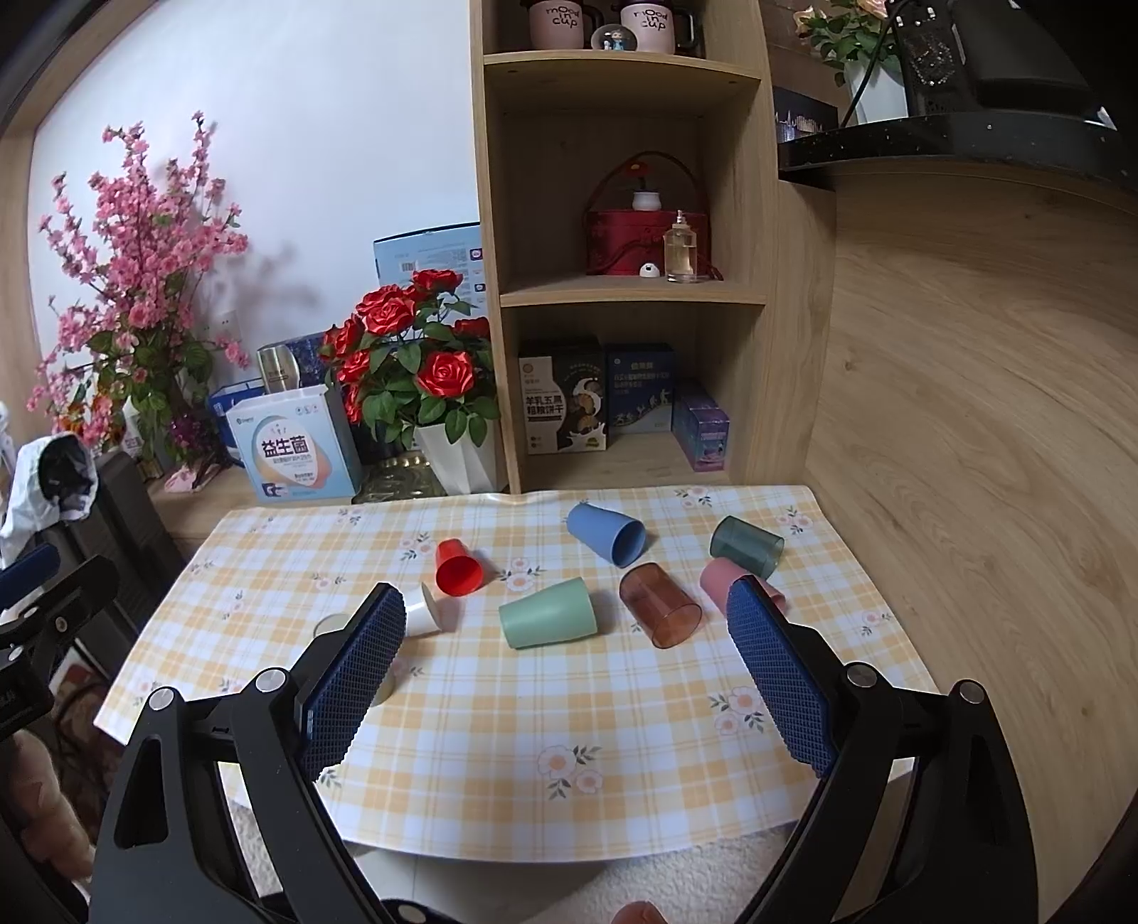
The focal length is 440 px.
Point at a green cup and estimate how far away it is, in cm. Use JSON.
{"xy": [555, 614], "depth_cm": 46.0}
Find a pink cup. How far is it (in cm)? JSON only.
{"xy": [717, 578], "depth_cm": 49.8}
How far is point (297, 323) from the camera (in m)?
0.899
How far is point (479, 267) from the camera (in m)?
0.793
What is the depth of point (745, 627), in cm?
9.9
